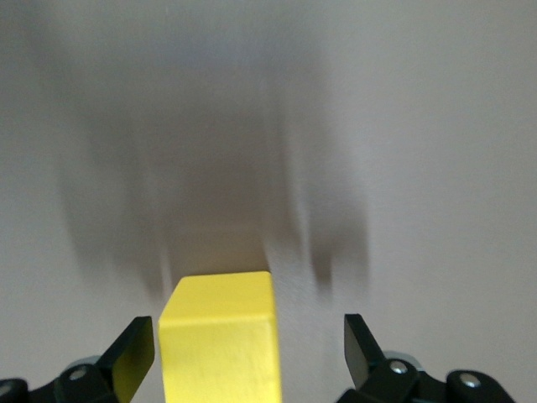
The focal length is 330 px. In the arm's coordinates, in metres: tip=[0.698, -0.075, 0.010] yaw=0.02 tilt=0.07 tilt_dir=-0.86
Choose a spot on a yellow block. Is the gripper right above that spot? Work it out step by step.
Yellow block: pixel (220, 337)
Spot straight below the gripper: (249, 321)
Offset right in the picture ≈ -0.010 m
Offset up in the picture ≈ 0.017 m (as if seen from straight overhead; perspective puts the point's pixel below the landing spot)
Picture right, in the arm's axes = (cos(yaw), sin(yaw)) = (cos(0.02), sin(0.02)) = (1.000, 0.020)
Picture up, in the arm's axes = (-sin(yaw), cos(yaw)) = (-0.020, 1.000)
Move = offset right × picture right + offset up × picture up = -0.010 × (1.000, 0.020) + 0.017 × (-0.020, 1.000) = (-0.010, 0.017) m
Target = tip + move = (0.698, -0.075) + (-0.010, 0.017) = (0.688, -0.058) m
Length of the move = √((-0.010)² + 0.017²) = 0.01972 m
Lined up (within 0.02 m)? 0.01972 < 0.02, so yes
